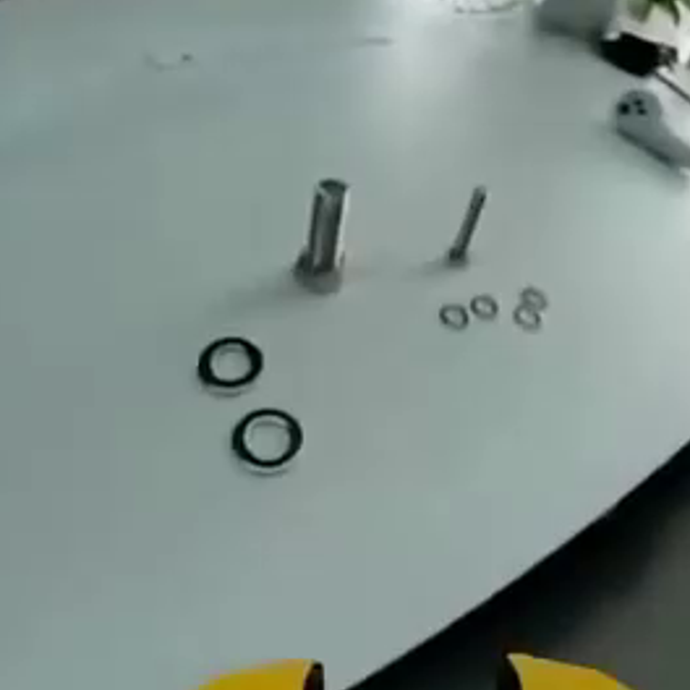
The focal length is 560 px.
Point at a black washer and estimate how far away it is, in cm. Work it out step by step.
Location: (280, 419)
Opposite edges: (245, 461), (289, 417)
Apparent span = √((289 - 245)² + (461 - 417)²) = 62 px
True span ≈ 3.2 cm
Depth = focal length · true span / apparent span = 560 · 3.2 / 62 = 28.9 cm
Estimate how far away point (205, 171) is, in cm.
37.0
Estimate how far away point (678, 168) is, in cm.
55.9
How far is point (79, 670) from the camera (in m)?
0.193
